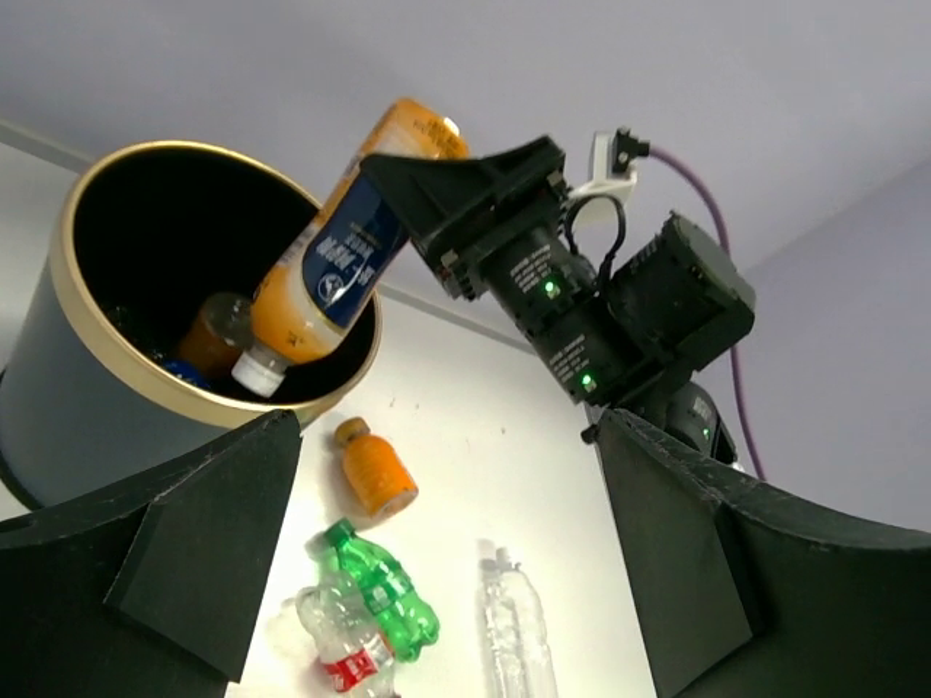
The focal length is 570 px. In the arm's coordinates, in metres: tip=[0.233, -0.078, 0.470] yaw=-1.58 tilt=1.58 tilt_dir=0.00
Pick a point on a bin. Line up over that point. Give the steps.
Bin: pixel (44, 422)
Where the gripper would land: (73, 686)
Offset right in the picture ≈ -0.096 m
Offset up in the picture ≈ 0.127 m
Picture right, in the arm's axes = (cos(yaw), sin(yaw)) = (cos(-1.58), sin(-1.58)) = (-0.009, -1.000)
Picture up, in the arm's axes = (-sin(yaw), cos(yaw)) = (1.000, -0.009)
Move = offset right × picture right + offset up × picture up = -0.096 × (-0.009, -1.000) + 0.127 × (1.000, -0.009) = (0.128, 0.095) m
Goal = tip + move = (0.233, -0.078) + (0.128, 0.095) = (0.361, 0.017) m
Length of the move = √(0.128² + 0.095²) = 0.159 m
Already lined up (within 0.02 m)? 0.159 ≥ 0.02, so no
